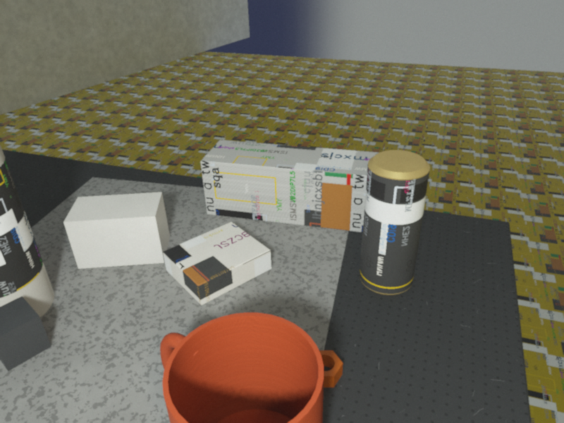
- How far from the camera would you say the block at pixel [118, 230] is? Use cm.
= 49.3
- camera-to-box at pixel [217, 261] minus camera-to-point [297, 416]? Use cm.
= 23.2
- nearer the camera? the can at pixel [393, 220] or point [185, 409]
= point [185, 409]
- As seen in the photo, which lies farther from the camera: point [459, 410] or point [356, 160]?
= point [356, 160]
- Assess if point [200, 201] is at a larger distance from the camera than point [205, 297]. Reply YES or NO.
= YES
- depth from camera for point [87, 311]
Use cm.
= 45.8
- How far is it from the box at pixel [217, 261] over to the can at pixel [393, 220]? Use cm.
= 17.7
